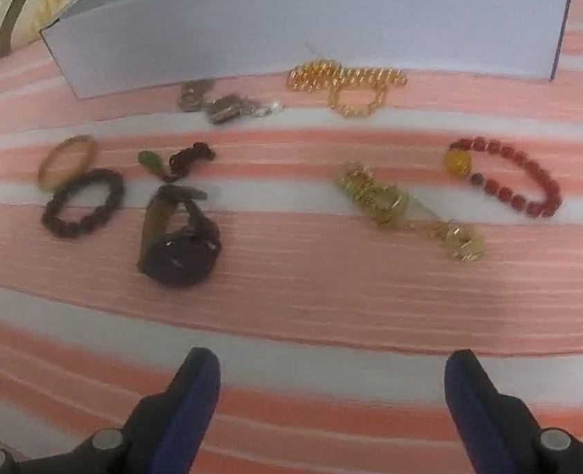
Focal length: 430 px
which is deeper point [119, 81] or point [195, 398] Point [119, 81].
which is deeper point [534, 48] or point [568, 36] Point [568, 36].
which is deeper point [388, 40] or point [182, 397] Point [388, 40].
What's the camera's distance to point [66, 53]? 36.8 centimetres.
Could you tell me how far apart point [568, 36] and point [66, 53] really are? 51.7 centimetres.
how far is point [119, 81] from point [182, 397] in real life 39.1 centimetres.
